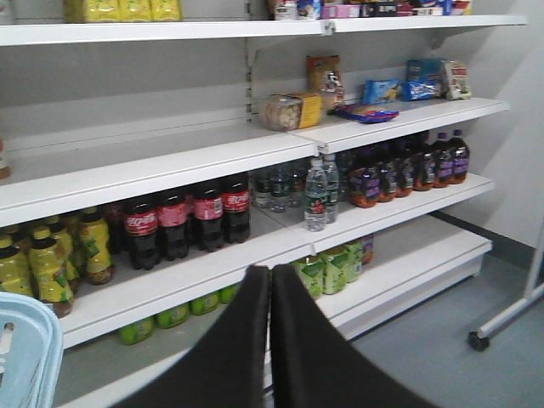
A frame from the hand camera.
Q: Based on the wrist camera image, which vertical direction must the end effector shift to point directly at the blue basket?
For the fingers to point right at the blue basket, the wrist-cam view says move down.

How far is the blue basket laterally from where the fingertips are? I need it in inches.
The TCP must translate sideways to align with the blue basket, by 8.3 inches to the left.

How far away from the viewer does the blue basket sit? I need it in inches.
The distance from the camera to the blue basket is 14.9 inches.

